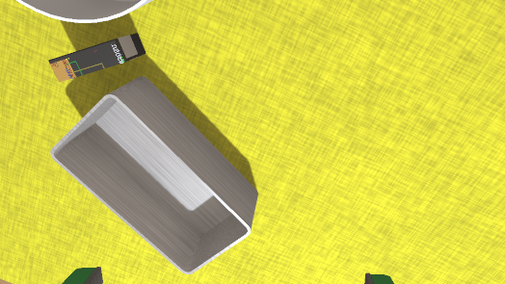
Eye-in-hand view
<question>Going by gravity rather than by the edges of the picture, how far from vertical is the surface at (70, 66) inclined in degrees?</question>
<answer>90</answer>
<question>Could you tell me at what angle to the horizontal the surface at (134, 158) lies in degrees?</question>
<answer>0</answer>
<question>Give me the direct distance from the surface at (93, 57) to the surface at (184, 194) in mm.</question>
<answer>144</answer>
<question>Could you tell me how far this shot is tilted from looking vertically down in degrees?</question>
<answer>25</answer>
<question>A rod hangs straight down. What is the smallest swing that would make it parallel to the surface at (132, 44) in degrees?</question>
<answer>0</answer>
